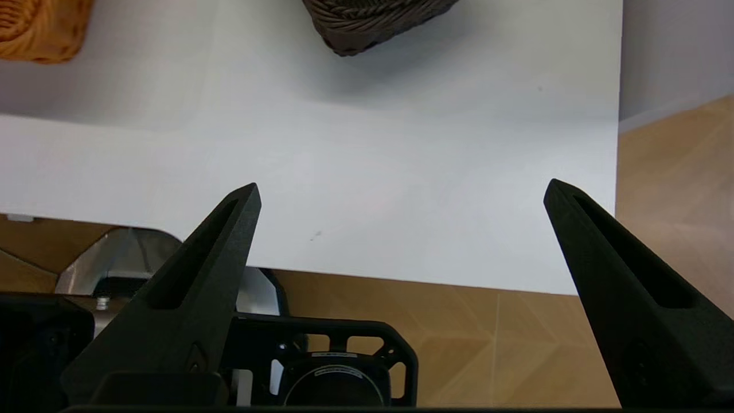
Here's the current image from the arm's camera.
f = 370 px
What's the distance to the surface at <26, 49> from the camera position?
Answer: I'd estimate 27.6 cm.
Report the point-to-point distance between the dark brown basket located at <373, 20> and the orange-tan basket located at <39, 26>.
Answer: Estimated: 24.3 cm.
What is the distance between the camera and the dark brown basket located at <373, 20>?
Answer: Looks like 28.8 cm.
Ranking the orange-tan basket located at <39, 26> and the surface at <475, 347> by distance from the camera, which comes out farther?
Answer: It would be the surface at <475, 347>.
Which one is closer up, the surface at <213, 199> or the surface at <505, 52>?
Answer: Looks like the surface at <213, 199>.
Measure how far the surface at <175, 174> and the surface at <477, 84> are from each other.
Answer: I'd say 30.8 cm.
